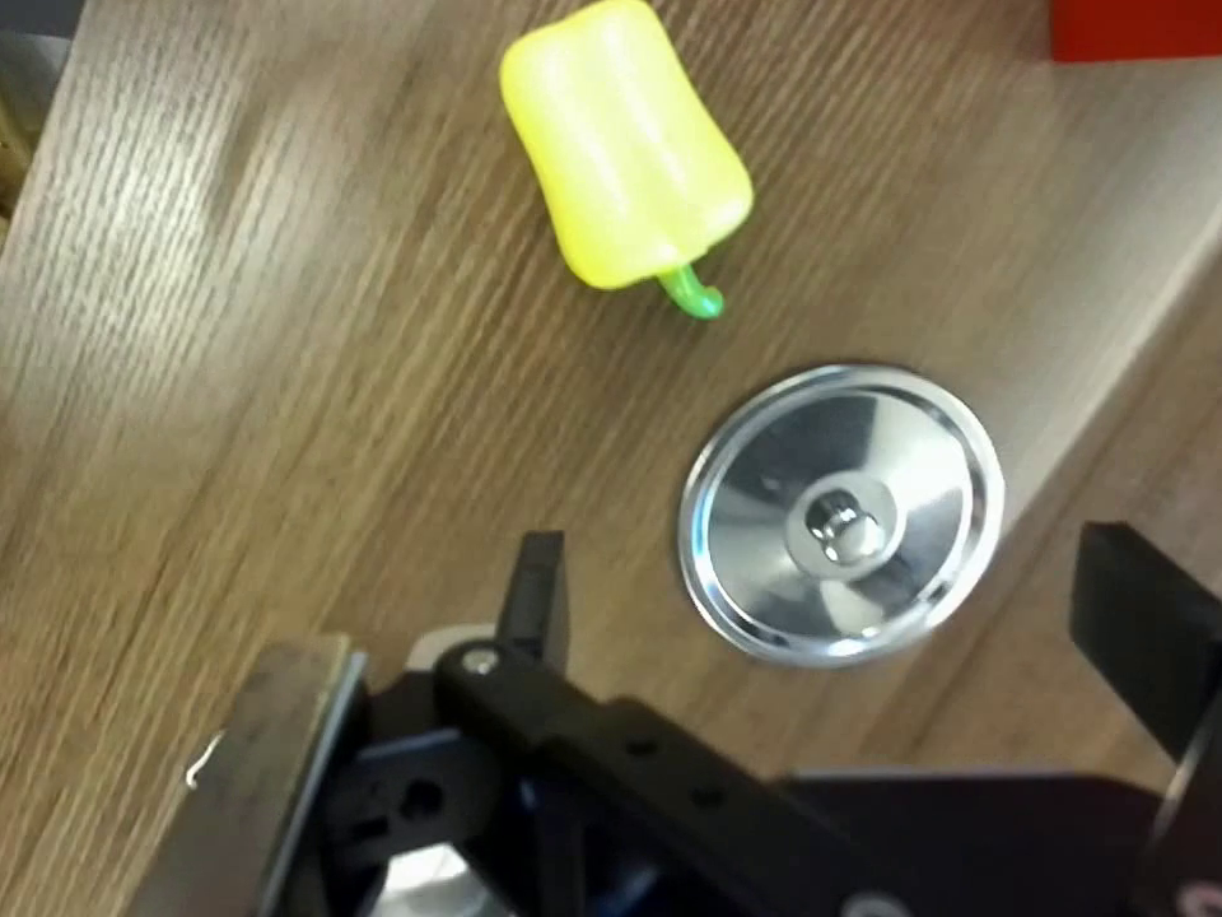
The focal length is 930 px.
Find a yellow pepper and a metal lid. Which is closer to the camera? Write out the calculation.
Yellow pepper: at (625, 148), depth ≈ 21.8 cm
Metal lid: at (843, 516), depth ≈ 29.6 cm
Compare the depths: 21.8 < 29.6
Closer: yellow pepper
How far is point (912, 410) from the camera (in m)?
0.286
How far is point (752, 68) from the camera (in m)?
0.248
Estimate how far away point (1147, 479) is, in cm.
30.8
